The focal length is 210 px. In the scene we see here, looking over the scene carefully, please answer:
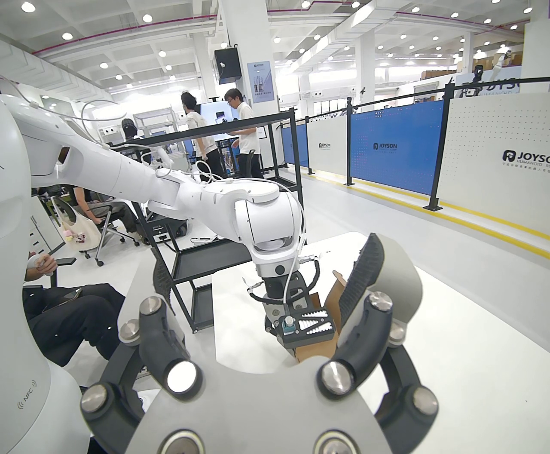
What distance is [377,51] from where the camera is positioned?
17.448 feet

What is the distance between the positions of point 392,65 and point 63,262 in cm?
760.1

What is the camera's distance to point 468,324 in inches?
16.29

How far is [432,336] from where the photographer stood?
1.340 ft

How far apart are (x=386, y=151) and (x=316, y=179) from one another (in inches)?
40.49

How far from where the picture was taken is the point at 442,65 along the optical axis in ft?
17.852

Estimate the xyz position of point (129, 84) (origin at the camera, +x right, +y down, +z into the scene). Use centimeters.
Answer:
(-318.8, -304.0, 438.6)

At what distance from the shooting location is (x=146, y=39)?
3.773m

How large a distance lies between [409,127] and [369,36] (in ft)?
16.828

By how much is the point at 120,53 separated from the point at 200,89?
65.46 inches

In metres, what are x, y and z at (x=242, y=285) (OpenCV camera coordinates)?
(-0.091, 0.191, 0.626)

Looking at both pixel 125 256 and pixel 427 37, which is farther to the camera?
pixel 427 37

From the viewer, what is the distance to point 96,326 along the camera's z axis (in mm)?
740

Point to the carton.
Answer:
[330, 301]

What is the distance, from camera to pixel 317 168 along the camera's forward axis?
2.917 metres

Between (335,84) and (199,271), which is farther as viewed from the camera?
(335,84)

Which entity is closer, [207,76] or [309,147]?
[309,147]

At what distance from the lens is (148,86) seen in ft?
14.515
